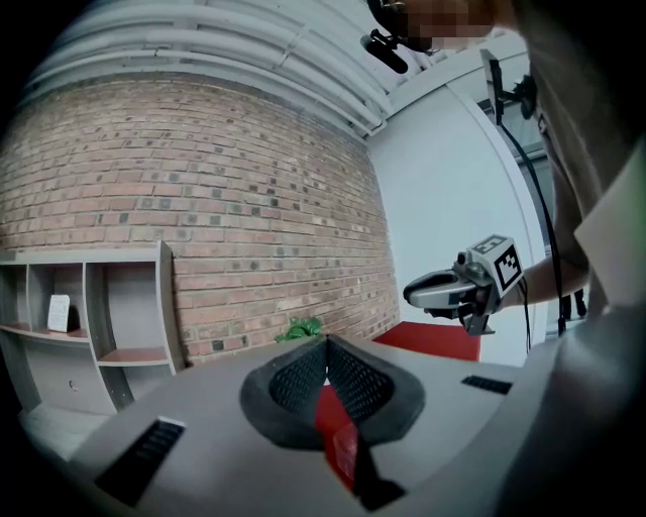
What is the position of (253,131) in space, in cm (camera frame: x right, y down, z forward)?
(-37.8, -71.4, 65.7)

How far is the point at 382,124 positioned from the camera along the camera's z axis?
1.119 m

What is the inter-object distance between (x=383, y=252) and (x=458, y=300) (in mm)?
1095

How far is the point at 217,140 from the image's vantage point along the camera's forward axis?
21.03 inches

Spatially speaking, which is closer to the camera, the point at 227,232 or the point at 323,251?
the point at 227,232

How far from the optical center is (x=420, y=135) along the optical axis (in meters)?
1.016

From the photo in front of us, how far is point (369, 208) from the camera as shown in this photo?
1199mm

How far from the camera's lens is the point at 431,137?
943 mm

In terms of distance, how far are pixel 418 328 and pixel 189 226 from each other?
144.7cm

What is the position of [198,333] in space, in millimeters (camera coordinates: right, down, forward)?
(-437, 263, 420)

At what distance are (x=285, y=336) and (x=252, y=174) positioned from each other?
0.729 metres

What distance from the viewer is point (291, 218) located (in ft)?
2.398

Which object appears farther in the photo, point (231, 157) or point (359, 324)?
point (359, 324)

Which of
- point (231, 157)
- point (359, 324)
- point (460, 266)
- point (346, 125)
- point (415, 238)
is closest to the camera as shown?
point (460, 266)

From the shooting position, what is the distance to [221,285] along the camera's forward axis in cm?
50.2

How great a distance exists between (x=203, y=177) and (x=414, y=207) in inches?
56.79

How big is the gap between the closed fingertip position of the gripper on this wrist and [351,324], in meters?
0.847

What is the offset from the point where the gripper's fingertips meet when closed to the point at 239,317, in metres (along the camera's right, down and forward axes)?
(-0.322, 0.169, 0.412)

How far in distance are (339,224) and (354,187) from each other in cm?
42.3

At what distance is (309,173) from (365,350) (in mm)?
974

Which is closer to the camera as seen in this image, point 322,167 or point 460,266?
point 460,266

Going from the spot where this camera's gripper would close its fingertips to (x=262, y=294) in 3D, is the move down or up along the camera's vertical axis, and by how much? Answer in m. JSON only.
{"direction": "down", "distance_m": 0.089}

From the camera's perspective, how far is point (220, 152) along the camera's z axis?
543mm

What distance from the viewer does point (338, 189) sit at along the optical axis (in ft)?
3.256

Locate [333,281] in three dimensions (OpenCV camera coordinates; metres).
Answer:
(0.065, 0.119, 0.833)

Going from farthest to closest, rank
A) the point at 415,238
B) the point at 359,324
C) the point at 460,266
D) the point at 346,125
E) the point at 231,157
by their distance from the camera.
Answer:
the point at 346,125
the point at 415,238
the point at 359,324
the point at 231,157
the point at 460,266

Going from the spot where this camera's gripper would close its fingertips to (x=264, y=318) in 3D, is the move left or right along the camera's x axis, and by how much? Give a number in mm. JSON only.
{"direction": "left", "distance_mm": 241}
